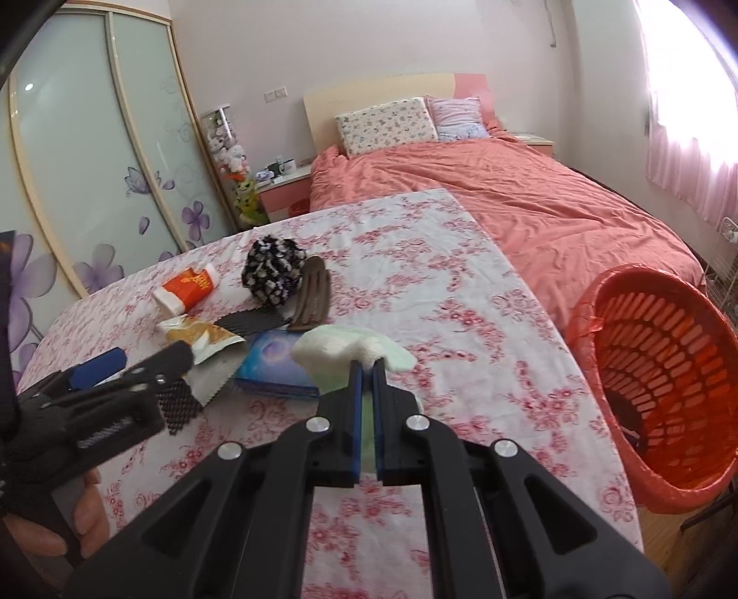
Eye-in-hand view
> Depth reading at the blue packet at x=276, y=363?
Approx. 191 mm.
> Tell me how far into the scene the floral tablecloth at x=461, y=295 sits, measured from the camera.
Approx. 239 mm.
> Estimate the distance from the camera to the point at x=397, y=394.
Approx. 98 mm.
> Can you tell if the point at x=131, y=257 is more than 500 mm away from the camera?
Yes.
> Find the distance between the point at x=455, y=296 and the camera.
Approx. 240 mm.
> What is the true 3D distance from the floral tablecloth at x=461, y=295 to the point at x=167, y=100?
Approx. 2289 mm.
